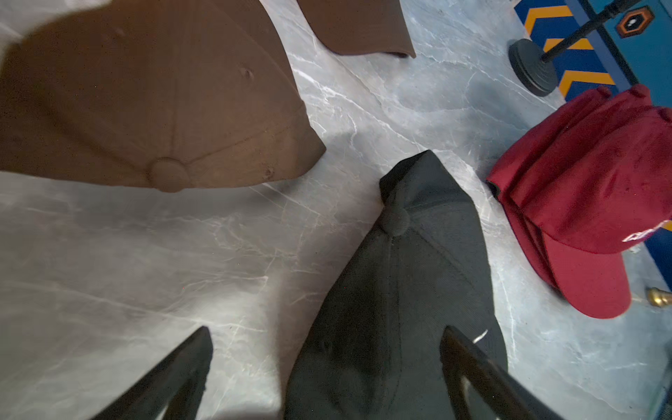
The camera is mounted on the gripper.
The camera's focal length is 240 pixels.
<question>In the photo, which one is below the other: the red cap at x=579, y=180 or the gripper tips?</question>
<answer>the gripper tips</answer>
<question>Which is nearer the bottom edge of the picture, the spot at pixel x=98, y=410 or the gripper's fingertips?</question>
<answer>the spot at pixel x=98, y=410</answer>
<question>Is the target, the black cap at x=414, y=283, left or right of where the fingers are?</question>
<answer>right</answer>
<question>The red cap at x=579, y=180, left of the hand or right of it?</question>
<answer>right</answer>
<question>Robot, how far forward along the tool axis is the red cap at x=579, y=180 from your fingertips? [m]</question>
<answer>0.176 meters</answer>
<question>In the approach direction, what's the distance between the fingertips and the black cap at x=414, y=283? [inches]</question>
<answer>1.2 inches</answer>
